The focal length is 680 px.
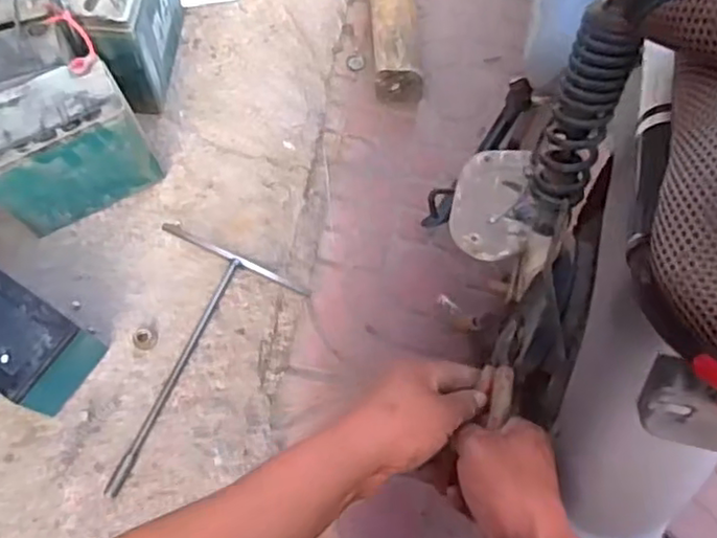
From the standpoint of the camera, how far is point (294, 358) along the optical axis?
827 mm

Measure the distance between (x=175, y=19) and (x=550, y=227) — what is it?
659mm

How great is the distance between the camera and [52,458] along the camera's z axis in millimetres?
727

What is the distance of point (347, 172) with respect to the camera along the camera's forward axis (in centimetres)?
93.6

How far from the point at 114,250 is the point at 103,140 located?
0.480ft

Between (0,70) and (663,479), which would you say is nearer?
(663,479)

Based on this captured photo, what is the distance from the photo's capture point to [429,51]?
3.364ft

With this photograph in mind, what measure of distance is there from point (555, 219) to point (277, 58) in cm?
58.2

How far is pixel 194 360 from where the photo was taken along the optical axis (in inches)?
30.52

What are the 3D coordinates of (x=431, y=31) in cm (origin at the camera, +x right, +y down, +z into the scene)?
(11.0, -35.7, 104.1)

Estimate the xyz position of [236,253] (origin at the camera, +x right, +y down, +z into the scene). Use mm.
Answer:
(-148, -18, 824)

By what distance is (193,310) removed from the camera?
796mm

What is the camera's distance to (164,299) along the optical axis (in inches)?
31.71

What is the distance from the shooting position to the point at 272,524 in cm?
40.0

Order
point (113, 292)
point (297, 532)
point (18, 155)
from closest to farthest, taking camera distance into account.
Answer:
point (297, 532) → point (18, 155) → point (113, 292)

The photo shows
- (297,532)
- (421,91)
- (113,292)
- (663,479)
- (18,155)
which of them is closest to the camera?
(297,532)

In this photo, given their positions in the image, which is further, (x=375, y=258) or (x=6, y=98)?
(x=375, y=258)

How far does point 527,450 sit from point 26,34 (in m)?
0.680

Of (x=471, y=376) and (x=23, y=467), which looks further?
(x=23, y=467)

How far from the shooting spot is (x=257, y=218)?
2.824 ft

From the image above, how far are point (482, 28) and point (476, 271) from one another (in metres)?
0.422

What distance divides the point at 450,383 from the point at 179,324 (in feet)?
1.279

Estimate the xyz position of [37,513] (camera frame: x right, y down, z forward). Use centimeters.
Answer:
(-34.2, 26.0, 70.6)
